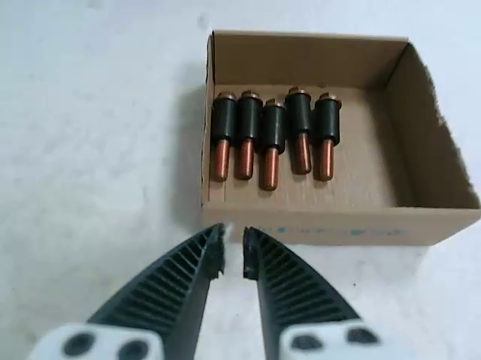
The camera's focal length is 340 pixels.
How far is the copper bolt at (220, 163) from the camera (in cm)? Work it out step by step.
Actual span ≈ 3.0 cm
Edge pixels: (219, 181), (222, 140)
Span in pixels = sqrt((222 - 219)^2 + (181 - 140)^2) = 41 px
Distance = focal length * actual span / span in pixels = 340 * 3.0 / 41 = 24.9 cm
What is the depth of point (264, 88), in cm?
29.7
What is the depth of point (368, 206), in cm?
24.6
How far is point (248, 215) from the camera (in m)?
0.19
